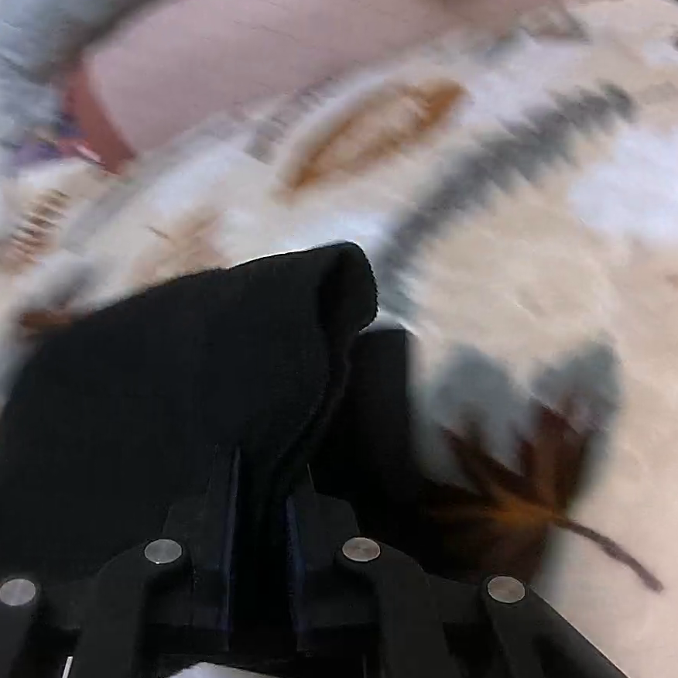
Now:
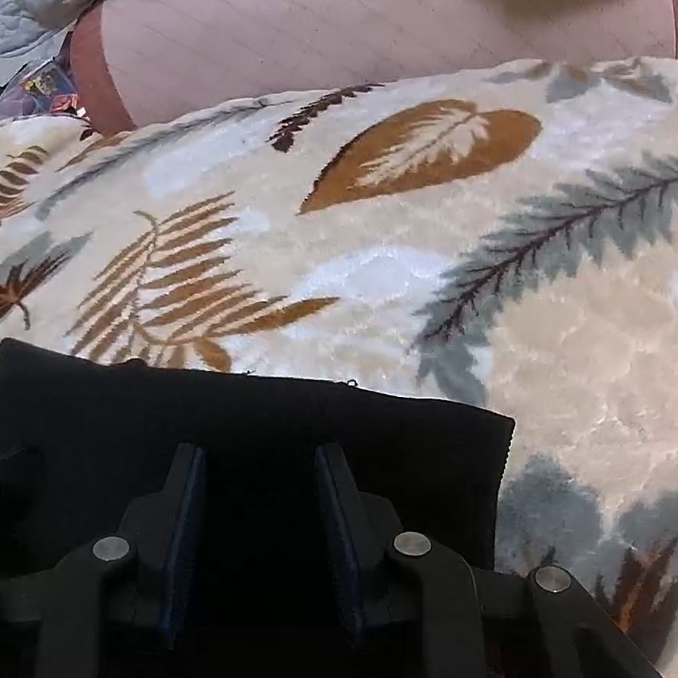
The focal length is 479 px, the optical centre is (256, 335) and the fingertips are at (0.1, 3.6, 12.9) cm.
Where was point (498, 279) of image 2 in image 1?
[428, 226]
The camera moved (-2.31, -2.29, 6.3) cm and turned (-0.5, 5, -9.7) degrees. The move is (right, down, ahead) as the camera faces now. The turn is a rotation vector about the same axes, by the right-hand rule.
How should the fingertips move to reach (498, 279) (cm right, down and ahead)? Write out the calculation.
Same point in image 1: (428, 226)
Lens distortion: too large to triangulate
Depth by eye ≈ 18.2 cm
Right of the camera ≈ 10.1 cm
Down from the camera ≈ -2.3 cm
Offset = (right, down, depth) - fingertips = (10.1, -2.3, 18.2) - (0.1, 3.6, 12.9) = (10.0, -5.9, 5.3) cm
Between the fingers? no
